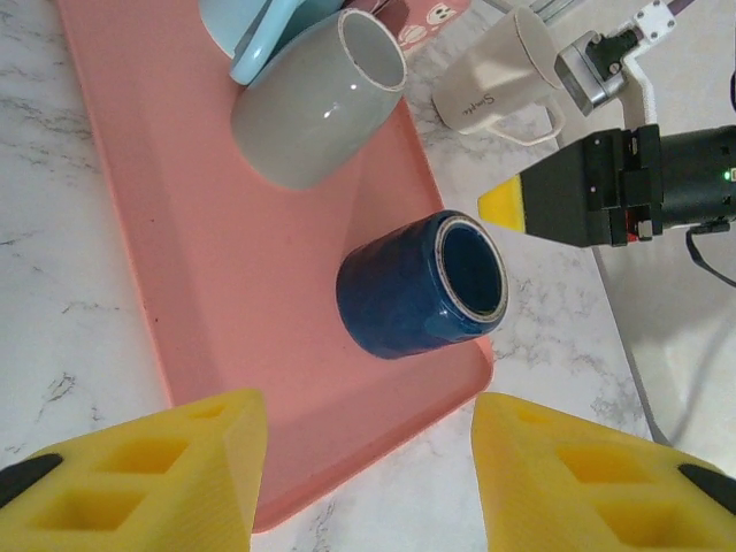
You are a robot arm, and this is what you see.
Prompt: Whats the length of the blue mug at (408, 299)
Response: close to 11.5 cm

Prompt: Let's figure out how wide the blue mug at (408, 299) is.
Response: Close to 7.9 cm.

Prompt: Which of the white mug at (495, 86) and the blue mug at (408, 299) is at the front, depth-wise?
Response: The blue mug is nearer.

